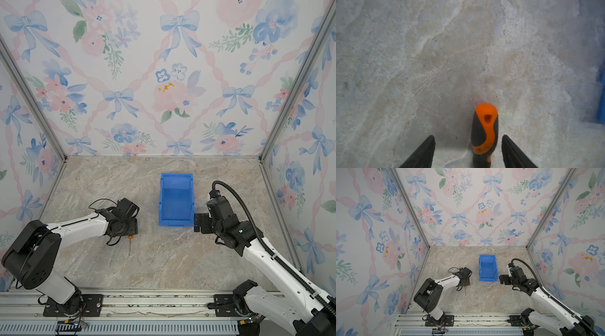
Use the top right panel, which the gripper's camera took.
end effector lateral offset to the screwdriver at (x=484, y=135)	right by 15 millimeters
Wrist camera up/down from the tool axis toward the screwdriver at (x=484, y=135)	up
